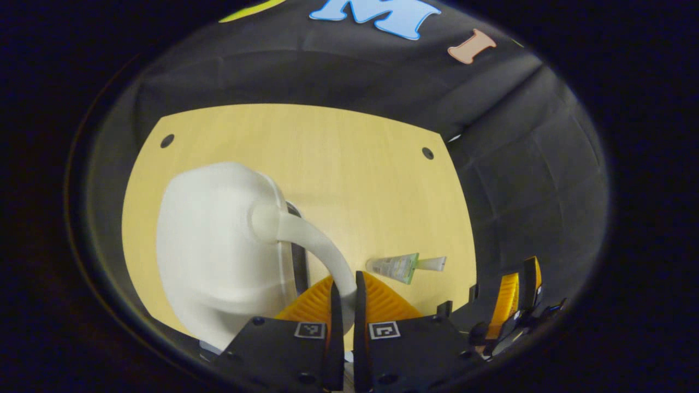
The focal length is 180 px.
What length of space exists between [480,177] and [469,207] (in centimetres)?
22.7

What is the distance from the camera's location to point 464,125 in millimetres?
732

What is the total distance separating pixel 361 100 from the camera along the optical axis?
0.72m

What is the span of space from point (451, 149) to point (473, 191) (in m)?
0.31

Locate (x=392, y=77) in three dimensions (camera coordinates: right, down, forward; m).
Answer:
(0.192, -0.627, 0.583)

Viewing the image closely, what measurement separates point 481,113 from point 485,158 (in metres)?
0.29

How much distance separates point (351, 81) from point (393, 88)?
0.20 meters

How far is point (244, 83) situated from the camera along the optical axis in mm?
485

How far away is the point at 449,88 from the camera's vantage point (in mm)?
623

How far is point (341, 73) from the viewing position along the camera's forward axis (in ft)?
1.80

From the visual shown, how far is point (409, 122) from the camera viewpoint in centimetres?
84.6

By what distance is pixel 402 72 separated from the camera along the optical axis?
54.9cm

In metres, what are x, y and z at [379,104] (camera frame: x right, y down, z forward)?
(0.146, -0.546, 0.750)

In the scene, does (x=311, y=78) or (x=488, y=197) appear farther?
(x=488, y=197)

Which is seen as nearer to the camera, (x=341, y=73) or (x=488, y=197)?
(x=341, y=73)

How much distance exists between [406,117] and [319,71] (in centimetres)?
54.9

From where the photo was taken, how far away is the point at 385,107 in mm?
773

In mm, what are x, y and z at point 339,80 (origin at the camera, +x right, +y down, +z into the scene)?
(-44, -587, 588)

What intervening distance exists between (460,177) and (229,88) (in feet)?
4.29

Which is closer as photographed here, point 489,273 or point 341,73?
point 341,73

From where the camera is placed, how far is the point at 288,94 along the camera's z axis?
61.2cm
